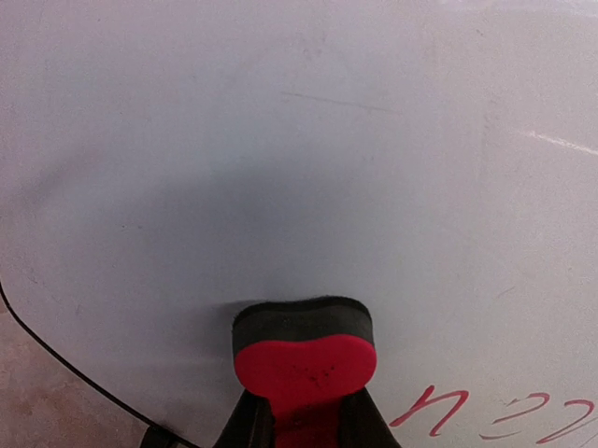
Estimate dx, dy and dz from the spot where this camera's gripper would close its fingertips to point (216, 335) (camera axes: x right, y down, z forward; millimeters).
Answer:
(-27, -17, 1)

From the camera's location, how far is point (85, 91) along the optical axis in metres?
0.070

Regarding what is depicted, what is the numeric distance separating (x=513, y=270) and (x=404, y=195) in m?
0.039

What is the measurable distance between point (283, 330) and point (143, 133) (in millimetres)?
58

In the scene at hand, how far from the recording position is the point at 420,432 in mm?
106

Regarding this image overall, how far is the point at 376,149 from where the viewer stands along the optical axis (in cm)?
6.8

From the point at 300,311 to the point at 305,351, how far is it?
0.047 feet

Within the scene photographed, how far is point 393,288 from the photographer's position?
0.081 meters

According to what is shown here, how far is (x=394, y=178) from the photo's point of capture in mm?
70

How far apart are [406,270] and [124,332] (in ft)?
0.312

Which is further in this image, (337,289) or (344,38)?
(337,289)

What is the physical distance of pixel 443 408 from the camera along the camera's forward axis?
99mm

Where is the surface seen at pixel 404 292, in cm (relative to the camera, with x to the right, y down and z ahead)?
(2.7, 1.7, 8.1)

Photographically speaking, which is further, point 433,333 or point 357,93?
point 433,333

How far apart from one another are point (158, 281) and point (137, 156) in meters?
0.037

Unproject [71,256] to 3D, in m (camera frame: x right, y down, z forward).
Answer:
(-0.076, 0.010, 0.091)

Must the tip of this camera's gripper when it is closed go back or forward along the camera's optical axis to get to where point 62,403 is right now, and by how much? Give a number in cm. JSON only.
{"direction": "forward", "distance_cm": 7.1}

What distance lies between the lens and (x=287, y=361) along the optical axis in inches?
2.82

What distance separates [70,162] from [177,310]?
0.055 m

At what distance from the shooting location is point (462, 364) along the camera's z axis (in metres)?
0.089

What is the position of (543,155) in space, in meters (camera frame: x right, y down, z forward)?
(0.059, -0.017, 0.063)

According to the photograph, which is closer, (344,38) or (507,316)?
(344,38)

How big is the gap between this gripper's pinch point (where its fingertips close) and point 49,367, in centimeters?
21.8

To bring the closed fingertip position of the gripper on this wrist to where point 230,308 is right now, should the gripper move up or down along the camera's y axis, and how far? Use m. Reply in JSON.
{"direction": "up", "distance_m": 0.027}

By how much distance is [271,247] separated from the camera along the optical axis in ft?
0.268
